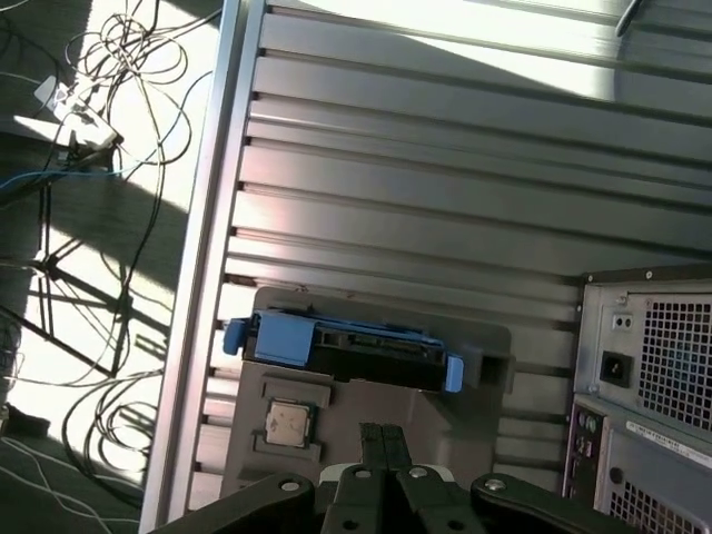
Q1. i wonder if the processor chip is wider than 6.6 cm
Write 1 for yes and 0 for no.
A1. 0

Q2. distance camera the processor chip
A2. 34.8 cm.

